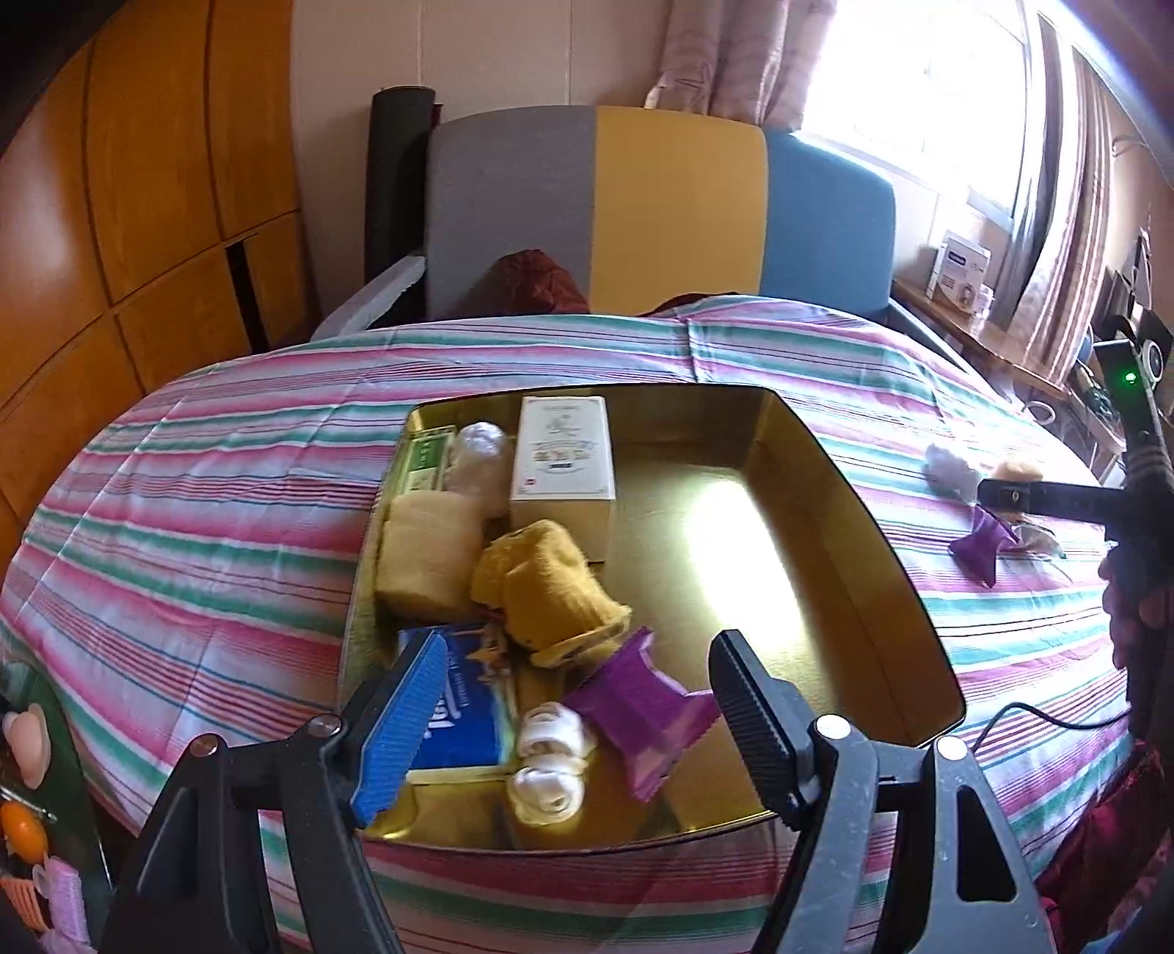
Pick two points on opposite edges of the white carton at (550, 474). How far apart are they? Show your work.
True span ≈ 5.3 cm
Opposite edges: (512, 471), (613, 480)
Apparent span = √((613 − 512)² + (480 − 471)²) = 101 px
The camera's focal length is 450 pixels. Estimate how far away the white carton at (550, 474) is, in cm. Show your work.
Depth = focal length × true span / apparent span = 450 × 5.3 / 101 = 23.6 cm
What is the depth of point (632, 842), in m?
0.156
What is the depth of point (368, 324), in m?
0.666
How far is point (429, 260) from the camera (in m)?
0.873
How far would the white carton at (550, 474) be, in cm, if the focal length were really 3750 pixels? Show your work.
Depth = focal length × true span / apparent span = 3750 × 5.3 / 101 = 196.8 cm
